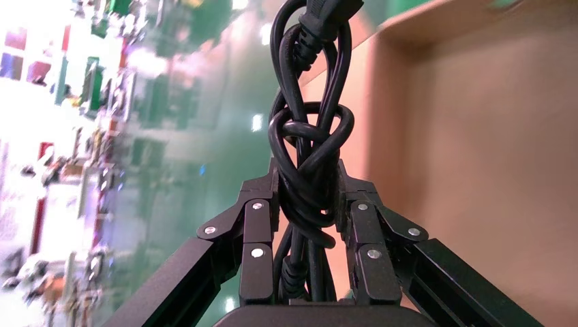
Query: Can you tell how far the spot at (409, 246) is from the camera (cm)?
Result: 10.3 centimetres
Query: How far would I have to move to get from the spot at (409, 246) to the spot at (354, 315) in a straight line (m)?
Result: 0.043 metres
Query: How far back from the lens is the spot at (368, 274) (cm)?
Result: 8.5 centimetres
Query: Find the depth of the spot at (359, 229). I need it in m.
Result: 0.103 metres
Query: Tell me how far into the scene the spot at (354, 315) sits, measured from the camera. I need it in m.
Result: 0.070 metres
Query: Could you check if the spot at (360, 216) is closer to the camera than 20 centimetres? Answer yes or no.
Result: yes
